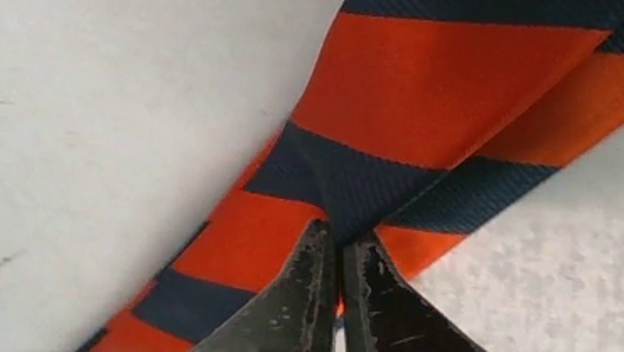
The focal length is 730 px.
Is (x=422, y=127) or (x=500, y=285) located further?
(x=500, y=285)

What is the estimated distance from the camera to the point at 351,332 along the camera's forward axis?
93mm

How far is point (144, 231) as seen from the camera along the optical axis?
191 mm

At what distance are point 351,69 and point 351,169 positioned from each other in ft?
0.064

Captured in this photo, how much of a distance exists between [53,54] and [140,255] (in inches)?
2.21

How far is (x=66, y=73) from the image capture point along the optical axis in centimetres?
17.8

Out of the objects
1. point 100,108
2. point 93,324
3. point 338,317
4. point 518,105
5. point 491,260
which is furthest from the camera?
point 93,324

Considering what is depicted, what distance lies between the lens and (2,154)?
0.199m

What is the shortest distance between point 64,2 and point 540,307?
12.8 cm

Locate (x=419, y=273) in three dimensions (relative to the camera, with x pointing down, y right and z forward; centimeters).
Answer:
(2.1, 2.4, 15.9)

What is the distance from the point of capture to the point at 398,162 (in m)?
0.137

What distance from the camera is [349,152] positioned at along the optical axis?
143 millimetres

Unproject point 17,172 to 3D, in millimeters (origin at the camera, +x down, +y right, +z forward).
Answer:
(-1, -79, 200)

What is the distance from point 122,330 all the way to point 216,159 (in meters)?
0.061

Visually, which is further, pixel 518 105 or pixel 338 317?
pixel 518 105

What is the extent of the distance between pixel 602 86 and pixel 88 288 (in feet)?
0.490

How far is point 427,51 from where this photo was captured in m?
0.130

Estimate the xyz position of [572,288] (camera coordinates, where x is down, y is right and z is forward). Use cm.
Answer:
(2.4, 5.5, 15.1)

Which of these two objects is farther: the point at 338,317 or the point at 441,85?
the point at 441,85

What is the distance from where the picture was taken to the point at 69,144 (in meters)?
0.188

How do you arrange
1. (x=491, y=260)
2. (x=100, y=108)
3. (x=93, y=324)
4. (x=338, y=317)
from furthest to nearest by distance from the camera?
(x=93, y=324) > (x=100, y=108) > (x=491, y=260) > (x=338, y=317)

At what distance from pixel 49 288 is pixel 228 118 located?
0.291 ft

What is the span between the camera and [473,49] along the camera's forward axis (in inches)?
4.99
